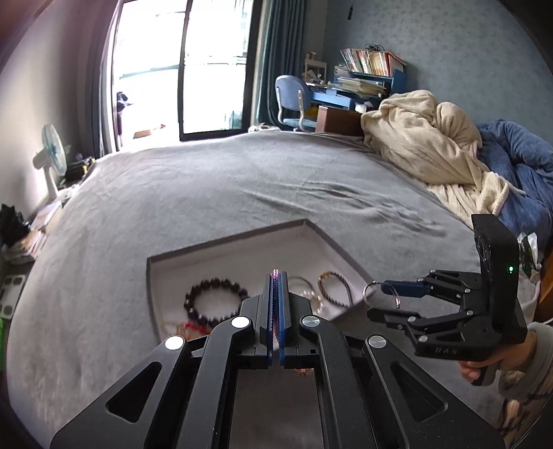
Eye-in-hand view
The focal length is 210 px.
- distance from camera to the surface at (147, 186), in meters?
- roughly 0.51 metres
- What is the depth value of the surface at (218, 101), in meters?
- roughly 2.19 metres
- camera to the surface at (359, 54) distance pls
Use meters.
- roughly 1.29 metres
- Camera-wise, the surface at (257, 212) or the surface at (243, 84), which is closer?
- the surface at (257, 212)
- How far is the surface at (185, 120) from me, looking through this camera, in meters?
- roughly 2.20 metres
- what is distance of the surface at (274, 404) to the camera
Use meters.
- roughly 0.17 metres
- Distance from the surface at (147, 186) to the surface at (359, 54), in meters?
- roughly 1.94 metres
